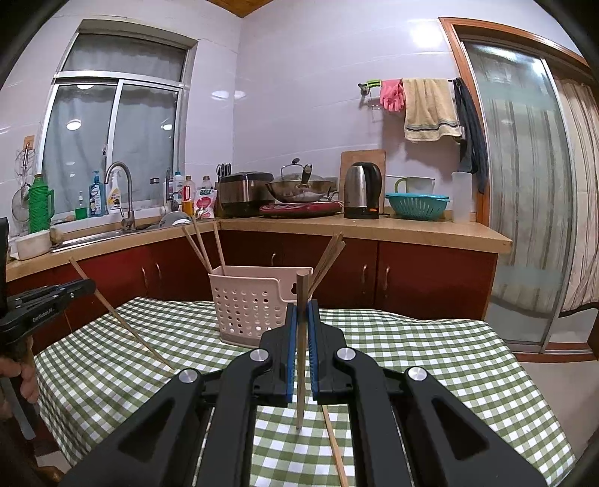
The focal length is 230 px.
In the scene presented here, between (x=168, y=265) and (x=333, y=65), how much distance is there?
4.836ft

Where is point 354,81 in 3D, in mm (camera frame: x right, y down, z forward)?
(318, -1020, 1060)

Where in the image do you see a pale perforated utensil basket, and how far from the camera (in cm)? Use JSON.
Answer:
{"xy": [251, 304], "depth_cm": 38.5}

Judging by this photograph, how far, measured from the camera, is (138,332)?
41.8cm

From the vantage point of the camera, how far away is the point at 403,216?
2.996ft

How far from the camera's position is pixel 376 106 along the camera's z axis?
1.044 metres

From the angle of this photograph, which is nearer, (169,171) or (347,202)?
(347,202)

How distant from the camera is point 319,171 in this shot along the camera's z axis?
132.3 cm

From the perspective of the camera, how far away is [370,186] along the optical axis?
832 mm

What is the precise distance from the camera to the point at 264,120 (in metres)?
1.469

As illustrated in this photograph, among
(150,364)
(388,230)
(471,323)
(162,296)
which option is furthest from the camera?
(162,296)

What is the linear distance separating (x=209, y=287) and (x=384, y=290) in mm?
765

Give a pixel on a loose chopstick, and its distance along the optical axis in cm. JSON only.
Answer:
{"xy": [335, 446], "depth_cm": 19.4}

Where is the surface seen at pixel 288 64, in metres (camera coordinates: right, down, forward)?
(-0.089, -1.364, 1.250)

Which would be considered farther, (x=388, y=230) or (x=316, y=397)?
(x=388, y=230)

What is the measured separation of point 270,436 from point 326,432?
0.227 feet

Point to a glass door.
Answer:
(524, 225)

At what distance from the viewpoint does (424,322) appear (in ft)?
1.541

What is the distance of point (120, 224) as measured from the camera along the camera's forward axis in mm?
1015

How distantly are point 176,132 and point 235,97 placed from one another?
0.611 m
